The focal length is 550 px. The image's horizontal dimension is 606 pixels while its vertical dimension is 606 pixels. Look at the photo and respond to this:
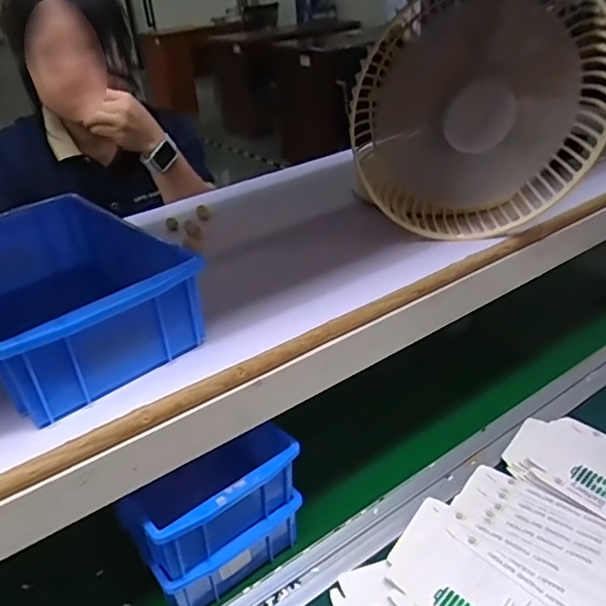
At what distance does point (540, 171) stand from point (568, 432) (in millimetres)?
263

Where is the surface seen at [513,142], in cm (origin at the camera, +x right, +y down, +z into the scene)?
(18.6, -14.1, 51.0)

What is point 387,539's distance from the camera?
1.582 feet

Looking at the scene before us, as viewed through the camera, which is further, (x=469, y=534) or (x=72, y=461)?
(x=469, y=534)

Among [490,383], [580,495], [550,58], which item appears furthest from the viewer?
[490,383]

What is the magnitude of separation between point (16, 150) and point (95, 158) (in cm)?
13.0

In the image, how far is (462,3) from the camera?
0.437 m

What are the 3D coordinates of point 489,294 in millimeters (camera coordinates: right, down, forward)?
(317, -13, 954)

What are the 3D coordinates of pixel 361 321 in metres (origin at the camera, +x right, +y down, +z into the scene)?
(0.043, 0.014, 0.406)

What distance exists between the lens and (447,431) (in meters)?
1.277

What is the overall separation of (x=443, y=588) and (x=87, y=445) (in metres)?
0.304

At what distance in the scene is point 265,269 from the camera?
579 millimetres

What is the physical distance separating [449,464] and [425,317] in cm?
49.9

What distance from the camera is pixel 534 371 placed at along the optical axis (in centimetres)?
108.3

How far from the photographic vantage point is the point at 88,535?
0.469m

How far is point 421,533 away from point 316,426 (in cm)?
93.0

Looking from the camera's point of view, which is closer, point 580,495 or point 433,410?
point 580,495

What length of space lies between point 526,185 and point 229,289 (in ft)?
0.997

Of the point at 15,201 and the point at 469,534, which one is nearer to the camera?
the point at 469,534

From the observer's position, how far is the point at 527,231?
0.489 m

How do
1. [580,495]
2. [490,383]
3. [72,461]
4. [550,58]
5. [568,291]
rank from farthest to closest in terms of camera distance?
[490,383], [568,291], [580,495], [550,58], [72,461]

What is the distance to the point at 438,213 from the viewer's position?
519 millimetres

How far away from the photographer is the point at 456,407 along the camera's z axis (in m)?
1.254
